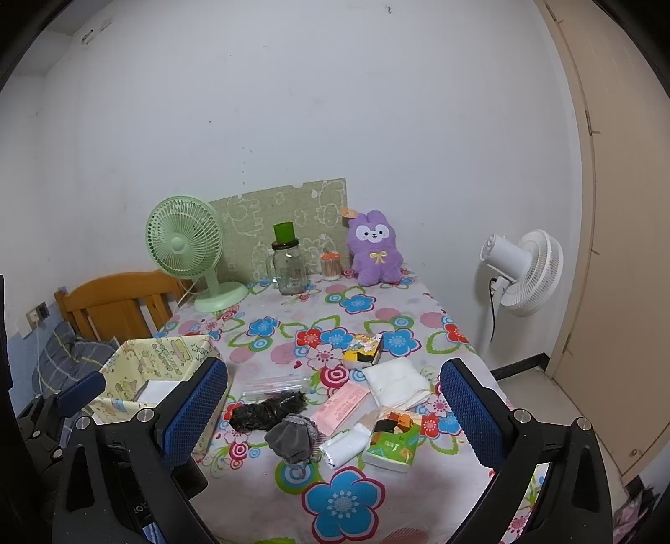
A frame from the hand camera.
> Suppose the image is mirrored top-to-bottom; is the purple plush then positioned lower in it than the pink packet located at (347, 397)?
yes
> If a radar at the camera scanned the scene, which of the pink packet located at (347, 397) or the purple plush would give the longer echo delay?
the purple plush
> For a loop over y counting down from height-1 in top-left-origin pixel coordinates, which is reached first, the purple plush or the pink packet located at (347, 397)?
the pink packet
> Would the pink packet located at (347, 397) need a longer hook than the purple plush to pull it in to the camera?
no
